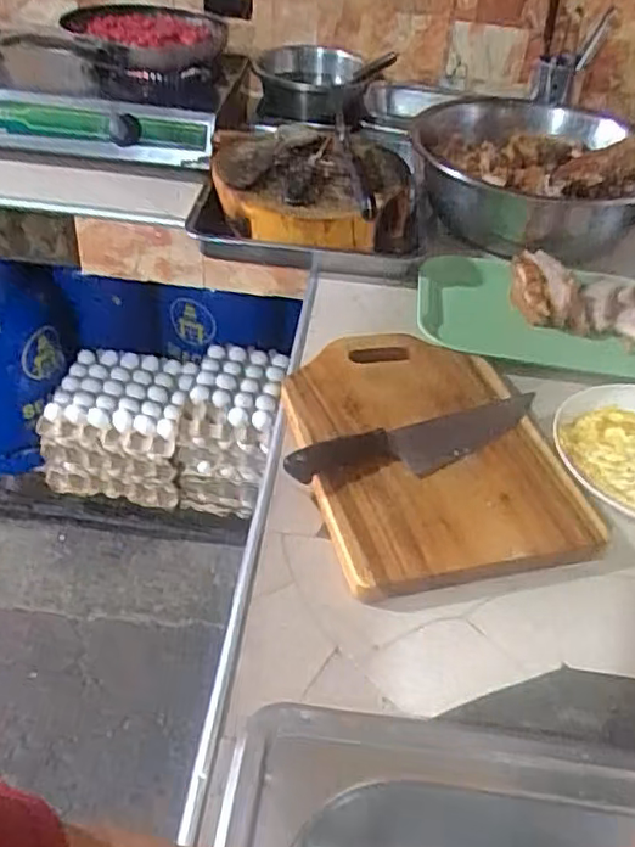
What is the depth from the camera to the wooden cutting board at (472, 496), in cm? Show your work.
Edge pixels: (388, 333), (477, 581)
Actual size across the view ≈ 27.5 cm
Size in the image = sqrt((477 - 388)^2 + (581 - 333)^2) = 263 px
Focal length ≈ 750 px
Depth = focal length * actual size / size in the image = 750 * 27.5 / 263 = 78.4 cm
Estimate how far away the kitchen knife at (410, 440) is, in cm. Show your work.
Edge pixels: (284, 470), (528, 412)
Actual size across the view ≈ 25.4 cm
Size in the image = sqrt((528 - 284)^2 + (470 - 412)^2) = 251 px
Depth = focal length * actual size / size in the image = 750 * 25.4 / 251 = 75.9 cm
